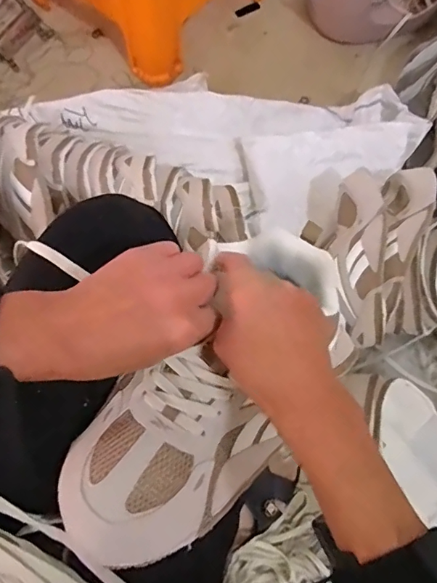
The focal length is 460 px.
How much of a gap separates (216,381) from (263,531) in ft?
1.250

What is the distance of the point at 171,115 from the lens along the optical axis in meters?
0.699

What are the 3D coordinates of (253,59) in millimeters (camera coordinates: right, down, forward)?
(79, -513, 1023)

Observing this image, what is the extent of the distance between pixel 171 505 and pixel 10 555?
0.374 feet

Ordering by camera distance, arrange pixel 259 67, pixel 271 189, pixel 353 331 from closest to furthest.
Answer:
1. pixel 353 331
2. pixel 271 189
3. pixel 259 67

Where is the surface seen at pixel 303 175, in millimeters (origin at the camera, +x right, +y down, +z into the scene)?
(136, -185, 733)

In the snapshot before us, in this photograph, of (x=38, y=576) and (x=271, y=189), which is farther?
(x=271, y=189)

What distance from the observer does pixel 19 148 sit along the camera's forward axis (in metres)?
0.559

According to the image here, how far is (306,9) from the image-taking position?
3.161 feet

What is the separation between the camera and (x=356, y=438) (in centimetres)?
23.7

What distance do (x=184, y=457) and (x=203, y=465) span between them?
0.016 meters

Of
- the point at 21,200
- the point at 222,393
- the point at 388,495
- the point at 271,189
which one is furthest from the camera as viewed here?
the point at 271,189

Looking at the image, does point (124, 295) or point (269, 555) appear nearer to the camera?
point (124, 295)

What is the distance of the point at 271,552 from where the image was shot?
0.630 m

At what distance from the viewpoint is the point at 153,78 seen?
35.53 inches

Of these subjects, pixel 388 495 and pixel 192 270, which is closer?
pixel 388 495

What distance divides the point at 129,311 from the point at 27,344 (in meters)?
0.056

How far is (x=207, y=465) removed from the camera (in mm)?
325

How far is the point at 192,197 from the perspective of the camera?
1.897 feet

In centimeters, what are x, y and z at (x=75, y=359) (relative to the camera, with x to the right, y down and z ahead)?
(-7.8, 3.8, 25.6)

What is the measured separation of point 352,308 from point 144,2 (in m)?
0.616

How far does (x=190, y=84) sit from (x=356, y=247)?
0.467 meters

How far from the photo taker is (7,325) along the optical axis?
246mm
